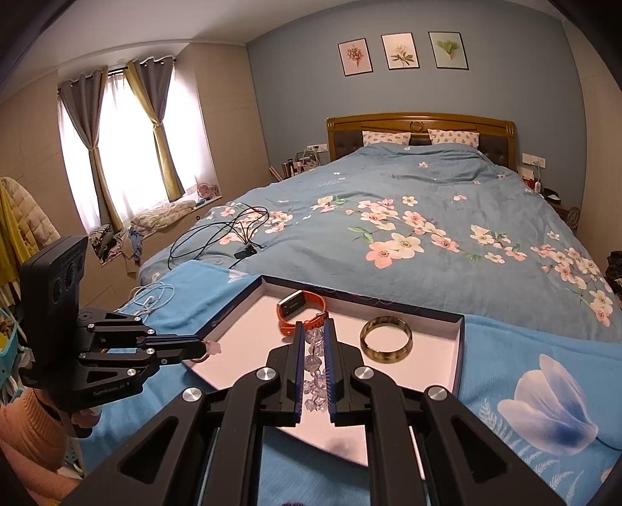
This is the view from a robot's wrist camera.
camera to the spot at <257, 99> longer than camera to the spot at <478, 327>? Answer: yep
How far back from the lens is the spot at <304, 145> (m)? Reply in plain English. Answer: The spot at <304, 145> sits 2.42 m from the camera.
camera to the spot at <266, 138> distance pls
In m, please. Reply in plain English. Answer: Looking through the camera, the spot at <266, 138> is about 2.62 m away.
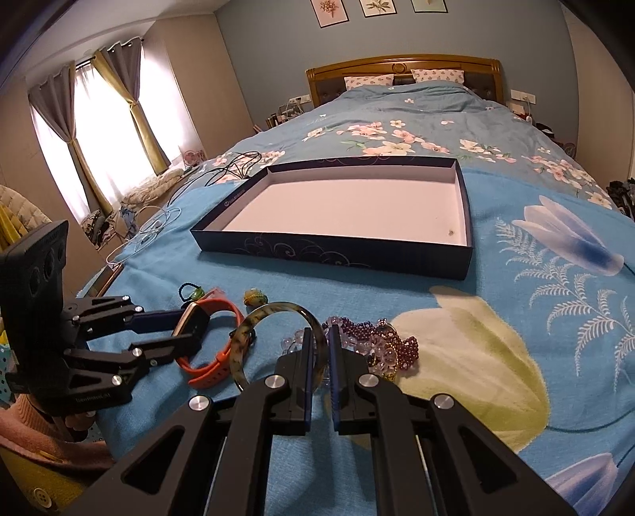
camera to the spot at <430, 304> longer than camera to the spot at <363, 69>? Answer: nope
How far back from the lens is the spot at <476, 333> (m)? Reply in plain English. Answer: The spot at <476, 333> sits 0.13 m from the camera.
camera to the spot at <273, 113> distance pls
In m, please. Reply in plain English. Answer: Looking through the camera, the spot at <273, 113> is about 2.34 m away.
